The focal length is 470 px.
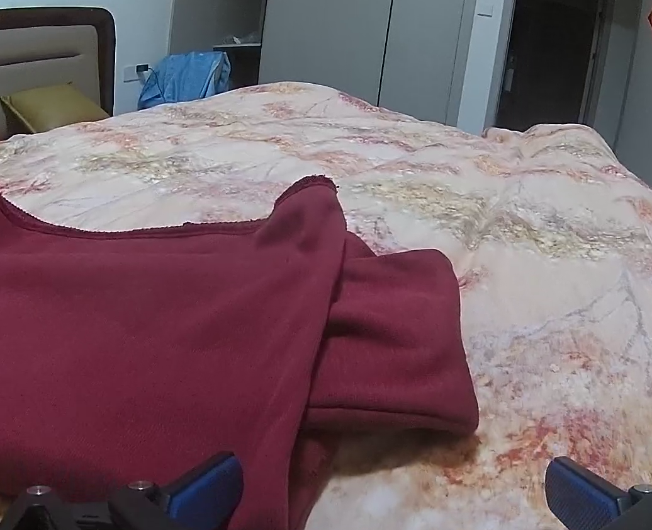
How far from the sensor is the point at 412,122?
147.2 cm

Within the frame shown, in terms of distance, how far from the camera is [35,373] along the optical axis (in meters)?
0.20

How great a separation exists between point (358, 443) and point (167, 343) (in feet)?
0.35

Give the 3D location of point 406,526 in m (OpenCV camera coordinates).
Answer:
(0.027, 0.092, 0.147)

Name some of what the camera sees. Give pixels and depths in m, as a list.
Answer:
- floral bedspread [608,304]: 0.305 m

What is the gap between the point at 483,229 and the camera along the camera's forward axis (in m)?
0.45

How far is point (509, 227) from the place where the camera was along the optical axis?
464 mm

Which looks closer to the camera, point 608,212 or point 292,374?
point 292,374

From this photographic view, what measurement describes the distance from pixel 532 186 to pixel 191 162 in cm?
50.4

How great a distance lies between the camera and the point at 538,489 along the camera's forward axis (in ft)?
0.51

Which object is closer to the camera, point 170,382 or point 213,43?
point 170,382

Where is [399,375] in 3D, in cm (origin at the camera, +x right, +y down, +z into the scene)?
(3.1, 4.7, 19.5)

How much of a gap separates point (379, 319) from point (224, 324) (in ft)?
0.26

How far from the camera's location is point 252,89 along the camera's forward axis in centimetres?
167.9

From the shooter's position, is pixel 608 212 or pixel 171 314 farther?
pixel 608 212

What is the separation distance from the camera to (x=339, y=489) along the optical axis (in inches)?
6.41

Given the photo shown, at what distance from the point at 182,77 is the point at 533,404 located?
9.351 ft

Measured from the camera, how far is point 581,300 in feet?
1.02
